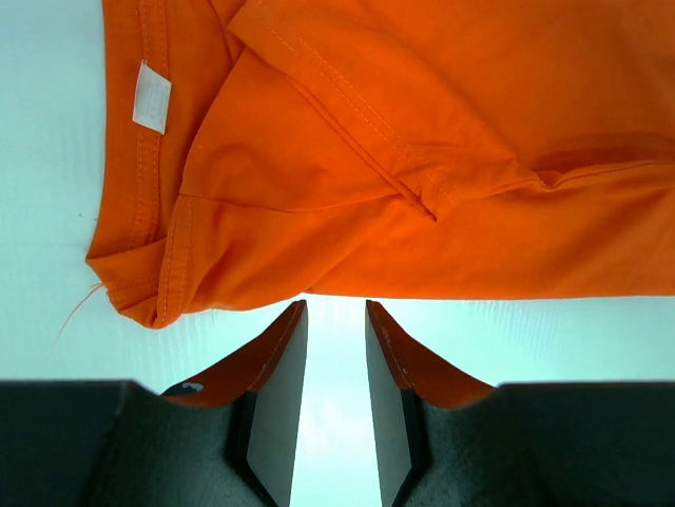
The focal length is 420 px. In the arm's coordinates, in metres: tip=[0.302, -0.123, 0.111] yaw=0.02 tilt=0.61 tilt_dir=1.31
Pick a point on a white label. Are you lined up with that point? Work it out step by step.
White label: at (153, 97)
Going straight down, the gripper lands at: (301, 242)
Error right in the image ~ -0.070 m
Error up in the image ~ 0.075 m
Image right, in the arm's axes = (cos(yaw), sin(yaw)) = (cos(0.02), sin(0.02)) = (1.000, 0.020)
Image up, in the arm's axes = (-sin(yaw), cos(yaw)) = (-0.020, 1.000)
Move = error right * image right + error up * image up = -0.070 * (1.000, 0.020) + 0.075 * (-0.020, 1.000) = (-0.072, 0.074) m
Target = tip + move = (0.302, -0.123) + (-0.072, 0.074) = (0.230, -0.049) m
Distance to move = sqrt((-0.072)**2 + 0.074**2) = 0.103 m
Lined up (within 0.02 m)? 0.103 >= 0.02, so no
